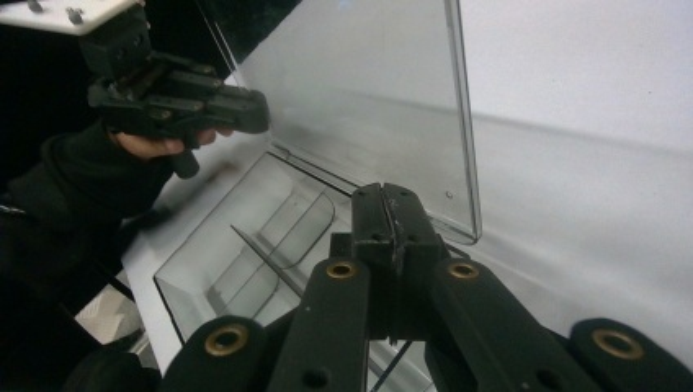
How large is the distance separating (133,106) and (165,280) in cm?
12.4

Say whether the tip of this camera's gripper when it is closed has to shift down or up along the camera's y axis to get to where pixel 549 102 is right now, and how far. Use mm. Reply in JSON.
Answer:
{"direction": "up", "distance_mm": 66}

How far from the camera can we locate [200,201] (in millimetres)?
371

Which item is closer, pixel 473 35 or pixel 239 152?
pixel 473 35

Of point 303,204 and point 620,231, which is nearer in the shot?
point 620,231

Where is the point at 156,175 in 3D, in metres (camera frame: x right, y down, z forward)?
(-0.188, -0.020, 0.351)

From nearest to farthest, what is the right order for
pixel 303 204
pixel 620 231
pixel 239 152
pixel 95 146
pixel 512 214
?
pixel 620 231, pixel 512 214, pixel 303 204, pixel 95 146, pixel 239 152

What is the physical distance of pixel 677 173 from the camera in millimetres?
163

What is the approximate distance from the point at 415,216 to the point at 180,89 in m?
0.246

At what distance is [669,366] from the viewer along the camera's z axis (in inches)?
2.01

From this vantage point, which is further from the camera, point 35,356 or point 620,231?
point 35,356

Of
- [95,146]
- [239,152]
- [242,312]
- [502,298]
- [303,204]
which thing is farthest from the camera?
[239,152]

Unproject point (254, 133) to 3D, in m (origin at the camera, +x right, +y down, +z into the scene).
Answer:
(-0.066, -0.045, 0.257)

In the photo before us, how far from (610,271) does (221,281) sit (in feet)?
0.811

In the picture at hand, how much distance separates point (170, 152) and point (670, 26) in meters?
0.351

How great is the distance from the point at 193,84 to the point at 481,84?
21.5 cm

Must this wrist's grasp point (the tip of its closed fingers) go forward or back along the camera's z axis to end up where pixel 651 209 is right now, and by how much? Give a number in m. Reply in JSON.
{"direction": "forward", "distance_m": 0.048}

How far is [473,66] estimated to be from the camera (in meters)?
0.280

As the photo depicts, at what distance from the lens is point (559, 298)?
0.517ft

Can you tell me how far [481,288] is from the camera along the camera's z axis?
0.215 ft

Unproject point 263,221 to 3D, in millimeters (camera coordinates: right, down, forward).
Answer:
(-68, 21, 295)

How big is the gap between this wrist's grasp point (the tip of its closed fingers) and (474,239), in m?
0.101

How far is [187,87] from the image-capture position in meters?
0.269

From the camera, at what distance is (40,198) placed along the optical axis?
0.334m

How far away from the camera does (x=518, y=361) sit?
1.90 inches

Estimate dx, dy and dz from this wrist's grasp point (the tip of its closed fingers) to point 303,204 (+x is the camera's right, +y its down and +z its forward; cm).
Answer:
(-4.3, 0.1, 17.1)

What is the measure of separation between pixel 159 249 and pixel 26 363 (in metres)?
0.232
